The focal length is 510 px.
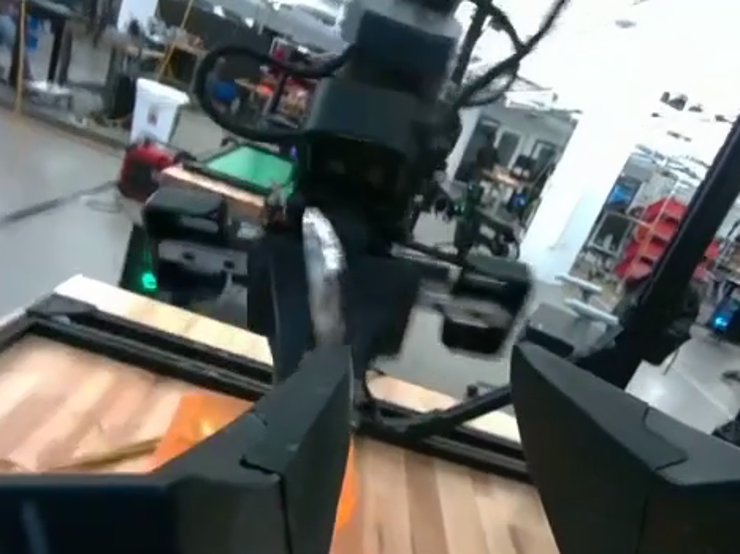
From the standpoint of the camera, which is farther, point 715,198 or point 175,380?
point 175,380

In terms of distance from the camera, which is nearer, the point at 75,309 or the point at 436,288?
the point at 436,288

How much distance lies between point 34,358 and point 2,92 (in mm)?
5577

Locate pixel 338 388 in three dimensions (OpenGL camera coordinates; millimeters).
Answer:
(-5, -18, -84)

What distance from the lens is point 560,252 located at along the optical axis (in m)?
5.00

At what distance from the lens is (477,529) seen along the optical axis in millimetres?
598

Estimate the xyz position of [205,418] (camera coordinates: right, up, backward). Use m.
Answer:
(-0.185, -0.160, -0.582)

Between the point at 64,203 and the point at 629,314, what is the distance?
3605 millimetres

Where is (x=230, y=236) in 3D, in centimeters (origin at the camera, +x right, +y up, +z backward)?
(-7.0, 2.0, -26.1)

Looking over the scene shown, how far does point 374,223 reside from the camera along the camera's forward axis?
0.26 m

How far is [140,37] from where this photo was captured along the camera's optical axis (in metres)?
4.86

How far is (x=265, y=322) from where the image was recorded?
25.1 cm

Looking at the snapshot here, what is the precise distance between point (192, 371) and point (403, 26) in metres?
0.54

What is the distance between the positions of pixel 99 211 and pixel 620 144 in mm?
4330

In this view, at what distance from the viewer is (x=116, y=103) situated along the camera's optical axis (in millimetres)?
5044

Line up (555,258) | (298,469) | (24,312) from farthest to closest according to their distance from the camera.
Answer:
(555,258)
(24,312)
(298,469)

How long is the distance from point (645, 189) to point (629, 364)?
5.16 m

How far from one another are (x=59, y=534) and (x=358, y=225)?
8.77 inches

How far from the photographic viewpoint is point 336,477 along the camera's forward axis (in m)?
0.09

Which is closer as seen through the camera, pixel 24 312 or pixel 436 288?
pixel 436 288

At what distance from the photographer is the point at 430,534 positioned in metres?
0.56

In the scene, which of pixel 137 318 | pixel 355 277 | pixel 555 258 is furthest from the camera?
pixel 555 258

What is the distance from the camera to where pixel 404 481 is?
63.3 centimetres
